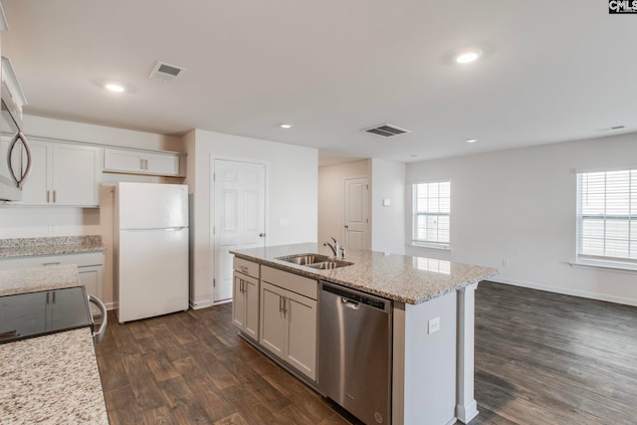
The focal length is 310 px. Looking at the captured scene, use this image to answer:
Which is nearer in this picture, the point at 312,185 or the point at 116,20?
the point at 116,20

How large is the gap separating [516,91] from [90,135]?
15.8 ft

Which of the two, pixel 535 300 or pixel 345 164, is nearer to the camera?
pixel 535 300

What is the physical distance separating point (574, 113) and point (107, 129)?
5.58 metres

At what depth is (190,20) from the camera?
1788mm

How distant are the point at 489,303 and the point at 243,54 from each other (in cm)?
439

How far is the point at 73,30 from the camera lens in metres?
1.89

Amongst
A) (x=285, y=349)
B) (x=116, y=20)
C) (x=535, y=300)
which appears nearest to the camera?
(x=116, y=20)

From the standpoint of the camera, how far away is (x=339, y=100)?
10.1 ft

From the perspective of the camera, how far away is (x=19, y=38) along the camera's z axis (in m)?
1.95

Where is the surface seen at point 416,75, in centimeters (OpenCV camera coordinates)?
(78, -109, 248)

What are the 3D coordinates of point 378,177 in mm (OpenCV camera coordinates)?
(1257, -742, 6543)

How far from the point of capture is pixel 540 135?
442 centimetres

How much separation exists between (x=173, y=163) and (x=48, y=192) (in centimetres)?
139

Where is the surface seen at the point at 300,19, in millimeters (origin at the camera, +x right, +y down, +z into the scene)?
(-101, -1098, 1767)

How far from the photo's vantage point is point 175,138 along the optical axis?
4.58 meters

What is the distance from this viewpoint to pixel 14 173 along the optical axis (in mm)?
1279

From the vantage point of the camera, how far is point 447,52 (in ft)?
6.93

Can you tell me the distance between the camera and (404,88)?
276 centimetres

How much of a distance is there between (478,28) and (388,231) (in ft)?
17.1

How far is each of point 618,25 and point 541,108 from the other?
155 centimetres

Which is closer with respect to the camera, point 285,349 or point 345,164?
point 285,349

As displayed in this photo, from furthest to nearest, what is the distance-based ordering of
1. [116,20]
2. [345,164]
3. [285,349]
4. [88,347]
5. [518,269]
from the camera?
[345,164], [518,269], [285,349], [116,20], [88,347]
